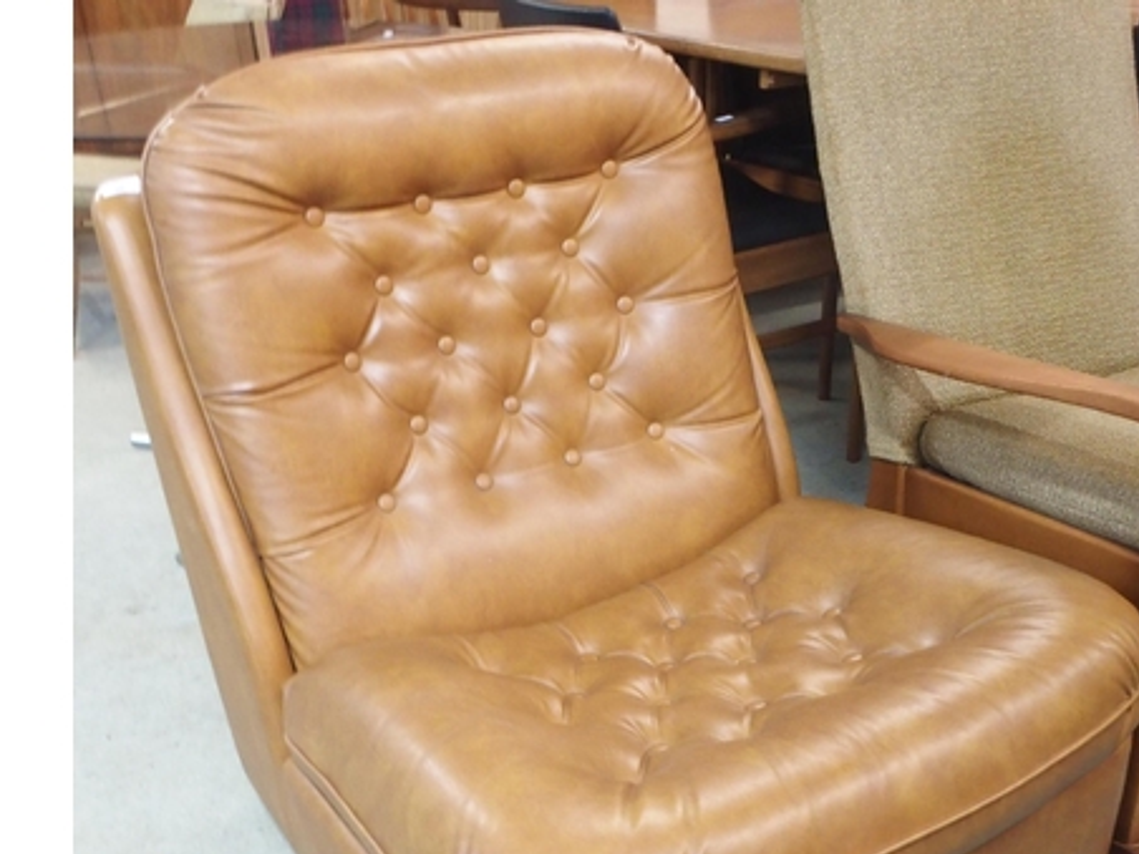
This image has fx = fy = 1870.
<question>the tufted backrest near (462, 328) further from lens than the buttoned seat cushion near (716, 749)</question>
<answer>yes</answer>
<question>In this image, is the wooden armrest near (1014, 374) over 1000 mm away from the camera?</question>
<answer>yes</answer>
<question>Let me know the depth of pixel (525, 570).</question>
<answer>170.2 cm</answer>
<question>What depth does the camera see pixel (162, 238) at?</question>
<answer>157.0 cm</answer>
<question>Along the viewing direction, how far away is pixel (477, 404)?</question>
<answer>170.5 cm</answer>
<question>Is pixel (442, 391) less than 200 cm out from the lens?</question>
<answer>yes</answer>
